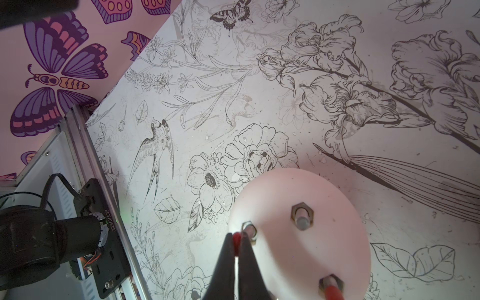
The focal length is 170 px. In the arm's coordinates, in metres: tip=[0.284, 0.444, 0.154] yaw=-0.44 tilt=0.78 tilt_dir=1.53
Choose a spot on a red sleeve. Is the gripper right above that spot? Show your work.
Red sleeve: pixel (236, 238)
Where the gripper would land: (249, 233)
Gap right in the image ≈ 0.001 m
Gap up in the image ≈ 0.003 m
Image right, in the arm's axes = (cos(yaw), sin(yaw)) = (cos(-0.44), sin(-0.44)) = (0.905, -0.426)
Image up, in the arm's axes = (-sin(yaw), cos(yaw)) = (0.426, 0.905)
Move = gap right × image right + gap up × image up = 0.001 × (0.905, -0.426) + 0.003 × (0.426, 0.905) = (0.002, 0.002) m
New position = tip + move = (0.284, 0.444) + (0.002, 0.002) = (0.286, 0.446) m
Length of the move = √(0.002² + 0.002²) = 0.003 m
Lined up (within 0.02 m)? 0.003 < 0.02, so yes
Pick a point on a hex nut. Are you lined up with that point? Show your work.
Hex nut: pixel (294, 210)
Where the gripper would land: (249, 233)
Gap right in the image ≈ 0.032 m
Gap up in the image ≈ 0.015 m
Image right, in the arm's axes = (cos(yaw), sin(yaw)) = (cos(-0.44), sin(-0.44)) = (0.905, -0.426)
Image up, in the arm's axes = (-sin(yaw), cos(yaw)) = (0.426, 0.905)
Move = gap right × image right + gap up × image up = 0.032 × (0.905, -0.426) + 0.015 × (0.426, 0.905) = (0.035, 0.000) m
New position = tip + move = (0.284, 0.444) + (0.035, 0.000) = (0.319, 0.444) m
Length of the move = √(0.035² + 0.000²) = 0.035 m
Lined up (within 0.02 m)? 0.035 ≥ 0.02, so no
